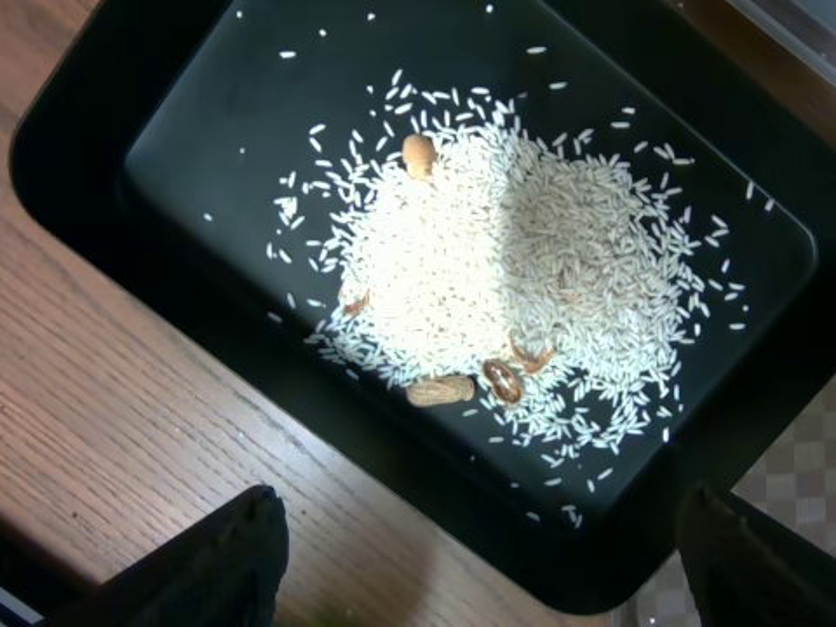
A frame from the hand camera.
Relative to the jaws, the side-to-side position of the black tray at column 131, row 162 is 0.14 m left.
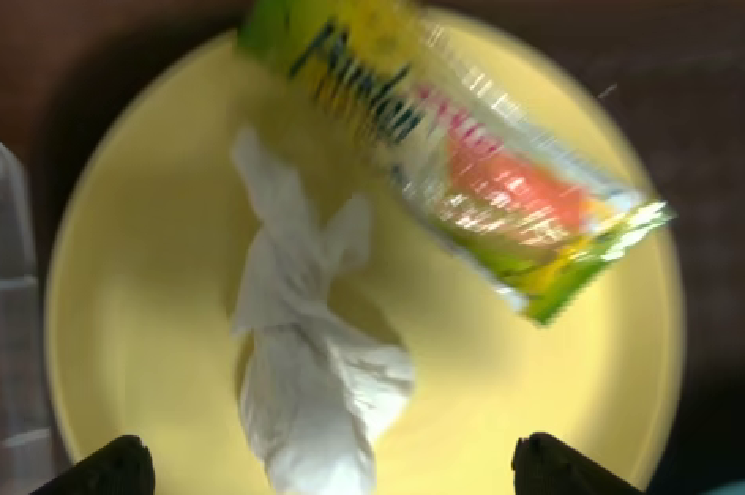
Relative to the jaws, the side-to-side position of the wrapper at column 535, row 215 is 0.07 m right.
